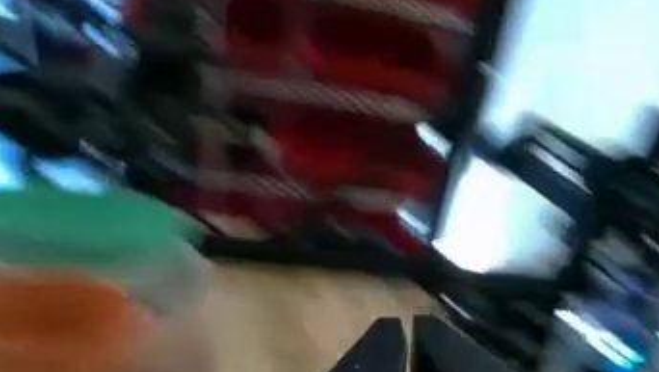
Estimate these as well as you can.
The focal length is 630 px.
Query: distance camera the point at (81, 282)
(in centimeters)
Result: 30.6 centimeters
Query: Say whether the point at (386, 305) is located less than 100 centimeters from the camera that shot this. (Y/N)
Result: Y
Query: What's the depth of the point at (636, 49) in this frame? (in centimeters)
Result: 261.8 centimeters
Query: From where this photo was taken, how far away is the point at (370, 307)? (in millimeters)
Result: 717 millimeters
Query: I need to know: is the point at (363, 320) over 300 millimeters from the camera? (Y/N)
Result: Y
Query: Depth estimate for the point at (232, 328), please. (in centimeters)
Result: 59.7 centimeters
